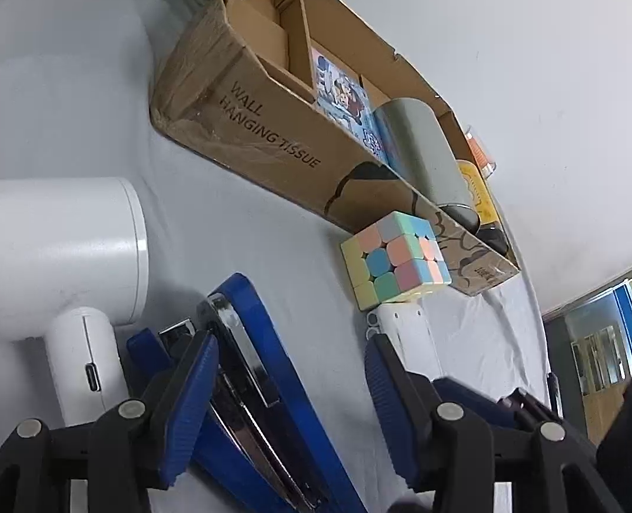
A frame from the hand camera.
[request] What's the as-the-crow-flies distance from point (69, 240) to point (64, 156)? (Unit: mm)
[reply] 91
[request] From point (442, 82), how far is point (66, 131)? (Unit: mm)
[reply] 747
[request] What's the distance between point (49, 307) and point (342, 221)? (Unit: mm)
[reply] 226
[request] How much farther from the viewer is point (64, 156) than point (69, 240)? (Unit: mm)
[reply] 57
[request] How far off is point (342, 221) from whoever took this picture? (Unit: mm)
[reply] 283
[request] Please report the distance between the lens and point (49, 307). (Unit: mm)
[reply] 84
